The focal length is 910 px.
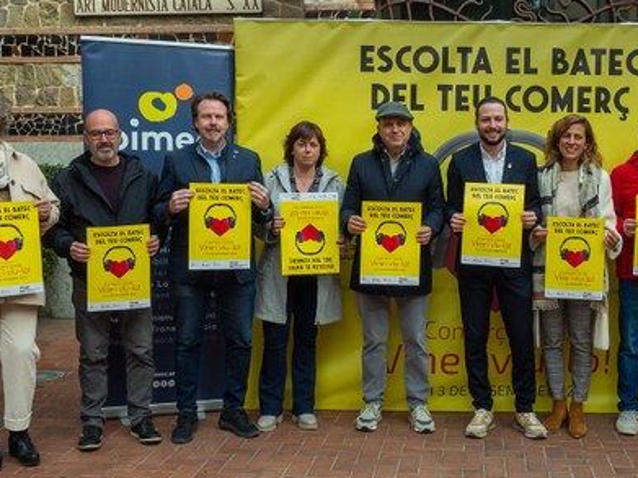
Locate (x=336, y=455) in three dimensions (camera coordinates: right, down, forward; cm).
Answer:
(12, 133, 564)

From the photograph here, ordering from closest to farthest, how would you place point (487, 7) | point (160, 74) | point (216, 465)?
point (216, 465) → point (160, 74) → point (487, 7)

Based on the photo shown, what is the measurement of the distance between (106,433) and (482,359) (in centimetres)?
257

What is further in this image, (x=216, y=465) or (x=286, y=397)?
(x=286, y=397)

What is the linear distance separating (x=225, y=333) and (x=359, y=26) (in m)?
2.36

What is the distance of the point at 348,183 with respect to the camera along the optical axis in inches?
238

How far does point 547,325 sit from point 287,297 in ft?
5.73

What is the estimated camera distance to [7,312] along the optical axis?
219 inches

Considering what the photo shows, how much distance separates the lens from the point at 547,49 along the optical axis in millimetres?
6407

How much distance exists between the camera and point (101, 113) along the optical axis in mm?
5805

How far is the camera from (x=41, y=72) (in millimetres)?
11282

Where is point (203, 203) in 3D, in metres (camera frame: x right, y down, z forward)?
(-0.72, -0.23, 5.80)

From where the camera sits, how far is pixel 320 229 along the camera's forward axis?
5.95 meters

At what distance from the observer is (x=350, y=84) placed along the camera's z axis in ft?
21.6

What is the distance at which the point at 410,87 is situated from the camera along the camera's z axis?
21.4 feet

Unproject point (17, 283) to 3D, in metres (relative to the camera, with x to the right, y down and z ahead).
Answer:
(-1.70, 0.25, 5.38)

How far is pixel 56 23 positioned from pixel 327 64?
572 centimetres

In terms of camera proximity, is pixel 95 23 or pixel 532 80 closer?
pixel 532 80

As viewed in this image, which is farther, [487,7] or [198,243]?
[487,7]

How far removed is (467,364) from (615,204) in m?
1.46

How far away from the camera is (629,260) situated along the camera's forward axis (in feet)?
19.1

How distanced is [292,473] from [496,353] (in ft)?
6.43

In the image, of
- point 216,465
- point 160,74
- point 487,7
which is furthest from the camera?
point 487,7
